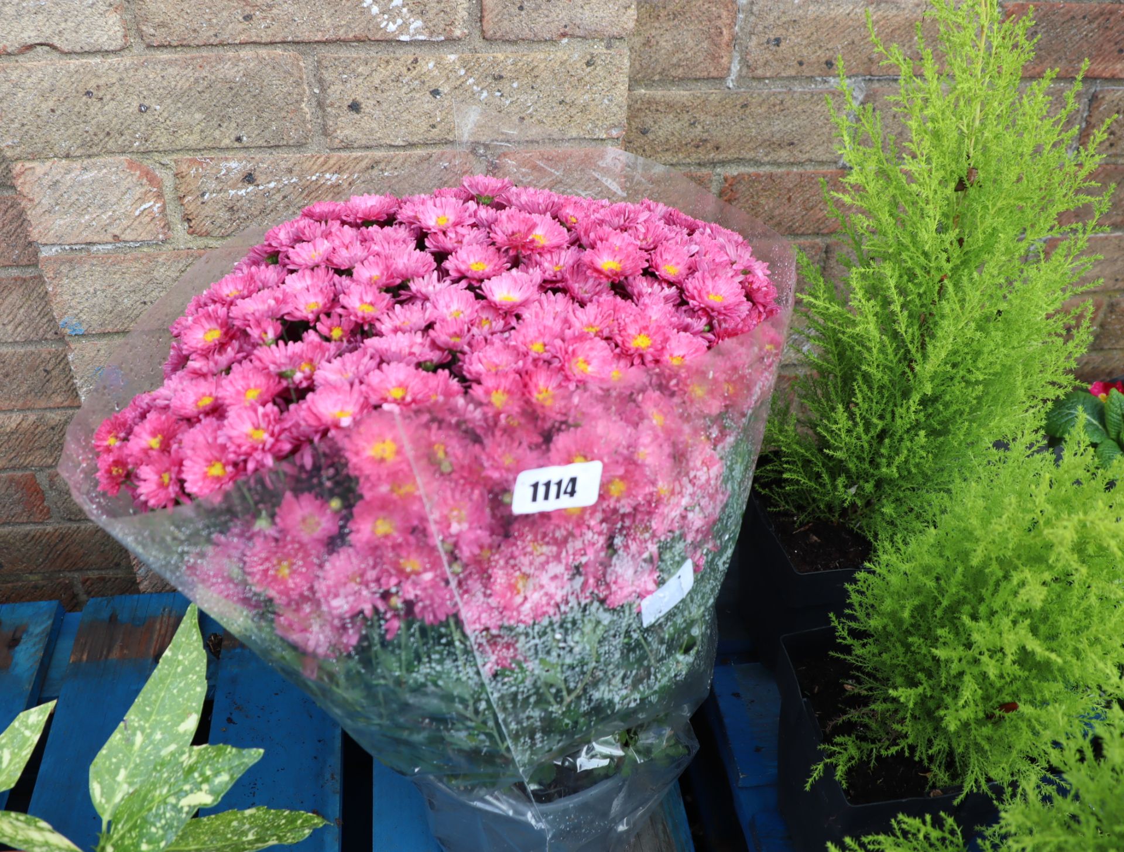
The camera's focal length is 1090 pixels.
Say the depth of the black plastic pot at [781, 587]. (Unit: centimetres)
78.1 centimetres

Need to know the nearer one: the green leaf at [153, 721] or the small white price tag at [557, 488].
the small white price tag

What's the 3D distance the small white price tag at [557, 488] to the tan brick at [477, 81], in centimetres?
38.5 centimetres

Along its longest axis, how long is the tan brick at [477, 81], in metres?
0.218 metres

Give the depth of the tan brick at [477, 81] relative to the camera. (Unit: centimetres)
76.9 centimetres

